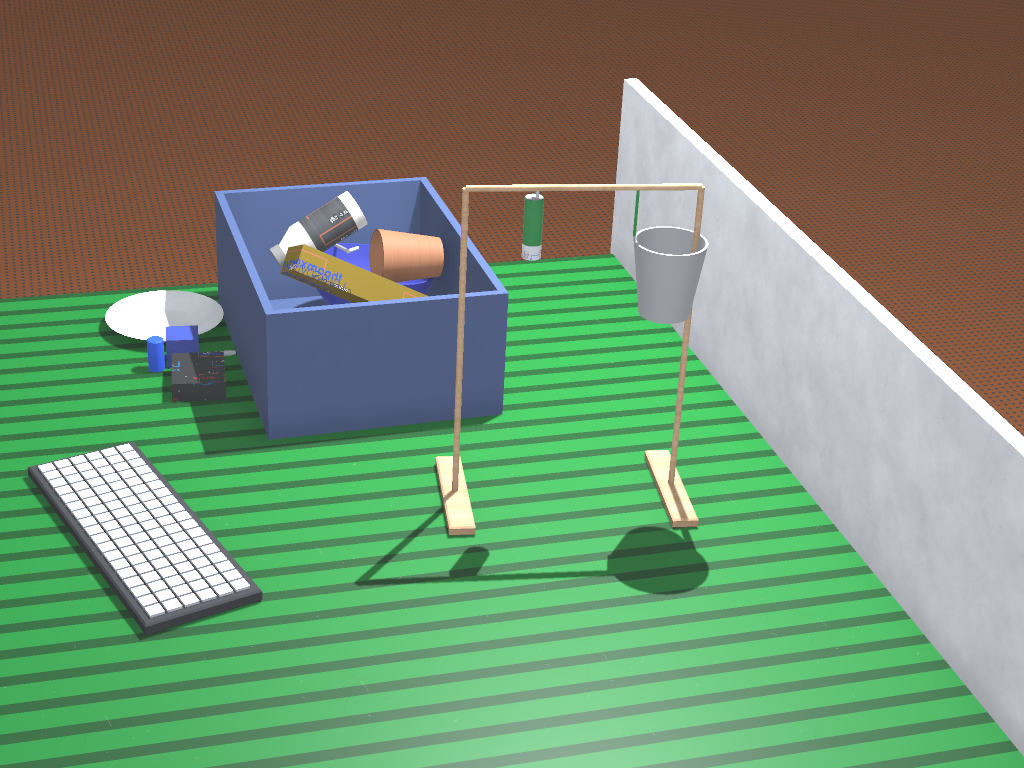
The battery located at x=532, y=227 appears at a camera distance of 187 cm.
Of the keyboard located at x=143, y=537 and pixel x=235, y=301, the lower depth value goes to the keyboard located at x=143, y=537.
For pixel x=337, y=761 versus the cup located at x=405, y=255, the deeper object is the cup located at x=405, y=255.
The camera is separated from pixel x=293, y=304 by 246 cm.
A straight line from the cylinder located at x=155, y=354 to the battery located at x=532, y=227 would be 63 cm long.
